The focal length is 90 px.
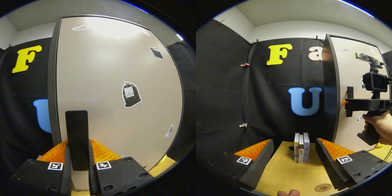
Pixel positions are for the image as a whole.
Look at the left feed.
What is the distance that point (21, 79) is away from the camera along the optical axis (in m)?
0.425

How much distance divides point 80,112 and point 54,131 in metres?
0.078

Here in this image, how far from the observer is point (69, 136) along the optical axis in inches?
4.25

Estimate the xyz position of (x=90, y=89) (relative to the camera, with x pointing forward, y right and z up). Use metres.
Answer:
(0.169, -0.014, 0.018)

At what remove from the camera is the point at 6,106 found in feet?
1.205

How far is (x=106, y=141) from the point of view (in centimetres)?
16.2

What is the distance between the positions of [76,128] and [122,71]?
16.5 cm

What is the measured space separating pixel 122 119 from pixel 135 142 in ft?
0.308

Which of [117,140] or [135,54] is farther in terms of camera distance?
[135,54]

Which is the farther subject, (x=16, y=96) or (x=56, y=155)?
(x=16, y=96)

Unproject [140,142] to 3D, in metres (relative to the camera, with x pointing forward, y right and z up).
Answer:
(0.196, 0.128, -0.137)

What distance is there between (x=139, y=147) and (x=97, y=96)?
0.211 m

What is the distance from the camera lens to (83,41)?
0.177m

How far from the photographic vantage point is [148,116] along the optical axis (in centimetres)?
20.5

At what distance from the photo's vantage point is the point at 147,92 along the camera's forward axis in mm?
208

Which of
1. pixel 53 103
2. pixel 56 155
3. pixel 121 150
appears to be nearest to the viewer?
pixel 56 155

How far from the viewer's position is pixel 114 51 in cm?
18.9
